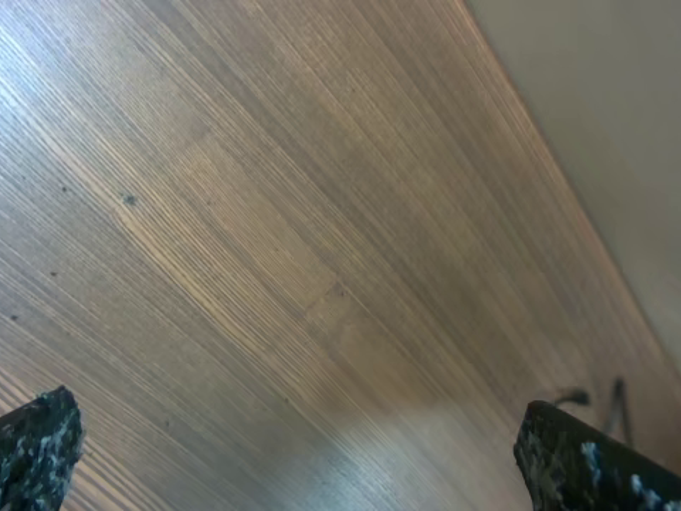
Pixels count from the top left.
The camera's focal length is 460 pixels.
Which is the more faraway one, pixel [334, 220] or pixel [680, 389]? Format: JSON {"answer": "pixel [680, 389]"}
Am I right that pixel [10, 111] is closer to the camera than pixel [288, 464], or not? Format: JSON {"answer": true}
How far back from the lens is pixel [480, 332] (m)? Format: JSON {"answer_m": 0.488}
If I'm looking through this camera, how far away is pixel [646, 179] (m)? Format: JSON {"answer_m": 0.478}
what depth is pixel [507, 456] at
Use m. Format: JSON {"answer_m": 0.514}
